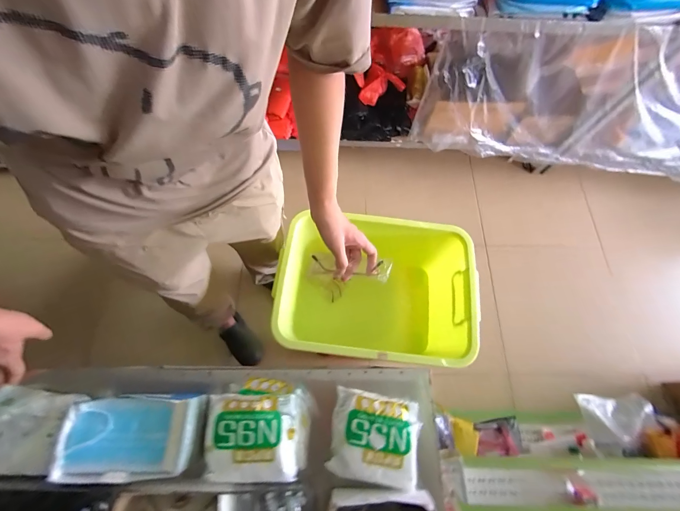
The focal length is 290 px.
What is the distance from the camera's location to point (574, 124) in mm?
1327

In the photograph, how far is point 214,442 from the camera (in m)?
0.436

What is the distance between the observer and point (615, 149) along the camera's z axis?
1494mm

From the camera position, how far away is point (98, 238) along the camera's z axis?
501mm

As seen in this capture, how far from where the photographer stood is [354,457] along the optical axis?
0.446 metres

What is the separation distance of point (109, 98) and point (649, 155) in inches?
86.49

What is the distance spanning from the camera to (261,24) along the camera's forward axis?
24.4 cm

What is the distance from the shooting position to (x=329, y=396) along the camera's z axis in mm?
548

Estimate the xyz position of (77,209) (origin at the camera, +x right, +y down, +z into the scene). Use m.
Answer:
(-0.421, -0.074, 0.459)

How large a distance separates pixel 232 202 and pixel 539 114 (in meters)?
1.408

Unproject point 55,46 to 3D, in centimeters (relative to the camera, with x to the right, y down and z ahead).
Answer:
(-19.8, -14.5, 19.9)

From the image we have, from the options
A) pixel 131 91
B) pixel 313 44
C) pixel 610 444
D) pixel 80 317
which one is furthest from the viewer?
pixel 80 317

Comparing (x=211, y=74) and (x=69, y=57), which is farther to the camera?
(x=211, y=74)

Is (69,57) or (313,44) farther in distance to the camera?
(313,44)

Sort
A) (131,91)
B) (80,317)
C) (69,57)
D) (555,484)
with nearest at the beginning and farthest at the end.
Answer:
1. (69,57)
2. (131,91)
3. (555,484)
4. (80,317)

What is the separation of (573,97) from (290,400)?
5.327 feet

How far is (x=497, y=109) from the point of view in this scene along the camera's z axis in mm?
1291

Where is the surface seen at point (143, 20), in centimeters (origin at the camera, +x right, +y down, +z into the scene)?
(-13.7, -16.3, 20.0)

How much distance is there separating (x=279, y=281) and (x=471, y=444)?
89.0 centimetres

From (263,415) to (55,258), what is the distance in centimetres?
128.6

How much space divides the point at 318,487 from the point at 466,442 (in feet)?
2.530

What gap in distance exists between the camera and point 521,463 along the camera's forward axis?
79.3 cm

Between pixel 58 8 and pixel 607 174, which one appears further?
pixel 607 174
